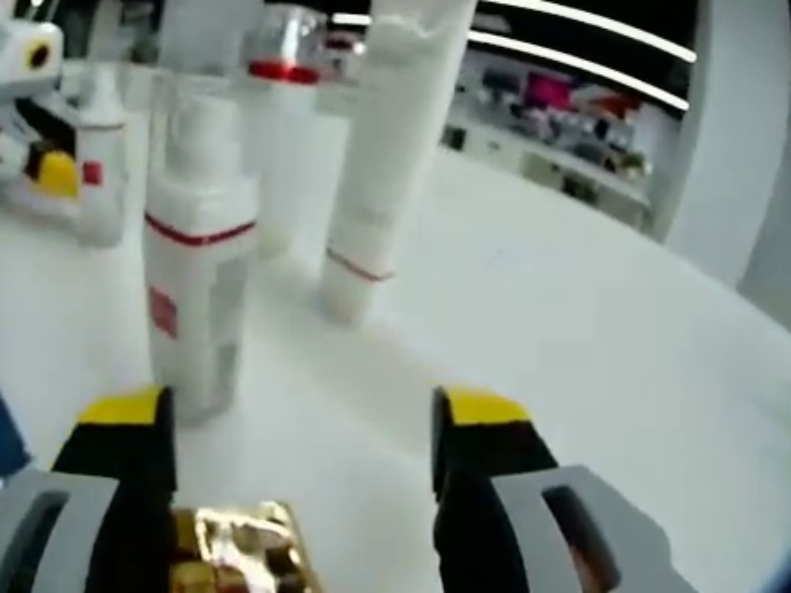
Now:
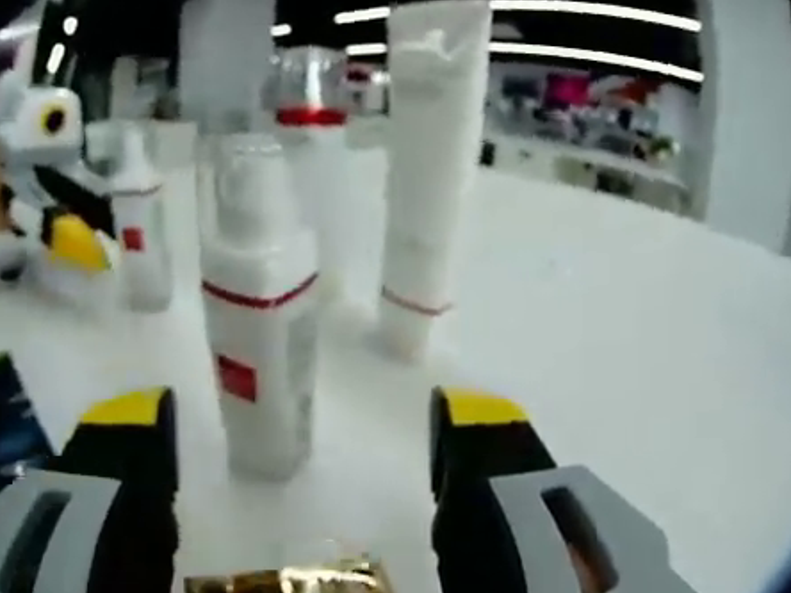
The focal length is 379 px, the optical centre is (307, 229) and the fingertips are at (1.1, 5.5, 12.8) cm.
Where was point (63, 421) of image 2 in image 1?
[3, 347]
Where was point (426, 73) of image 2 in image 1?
[401, 48]
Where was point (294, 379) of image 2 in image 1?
[218, 321]
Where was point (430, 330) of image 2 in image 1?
[373, 297]
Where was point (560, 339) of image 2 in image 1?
[502, 326]
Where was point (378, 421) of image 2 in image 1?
[312, 378]
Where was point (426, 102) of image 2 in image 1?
[397, 76]
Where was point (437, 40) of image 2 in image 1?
[416, 17]
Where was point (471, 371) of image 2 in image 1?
[412, 343]
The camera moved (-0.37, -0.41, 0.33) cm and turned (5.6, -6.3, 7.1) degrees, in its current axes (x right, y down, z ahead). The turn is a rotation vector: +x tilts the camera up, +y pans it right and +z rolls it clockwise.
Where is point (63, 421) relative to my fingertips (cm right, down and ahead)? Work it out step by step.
Match in image 1: (3, 347)
Lens distortion: too large to triangulate
Estimated depth ~ 13.5 cm
Right of the camera ~ -11.6 cm
Down from the camera ~ 9.1 cm
Offset = (right, down, depth) - fingertips = (-11.6, 9.1, 13.5) - (1.1, 5.5, 12.8) = (-12.7, 3.6, 0.7) cm
If I closed now, would that point be between the fingertips? no
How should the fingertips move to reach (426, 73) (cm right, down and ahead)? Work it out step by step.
Match in image 1: (401, 48)
Lens distortion: too large to triangulate
Estimated depth ~ 15.9 cm
Right of the camera ~ 5.5 cm
Down from the camera ~ -7.2 cm
Offset = (right, down, depth) - fingertips = (5.5, -7.2, 15.9) - (1.1, 5.5, 12.8) = (4.4, -12.7, 3.1) cm
If I closed now, would that point be between the fingertips? no
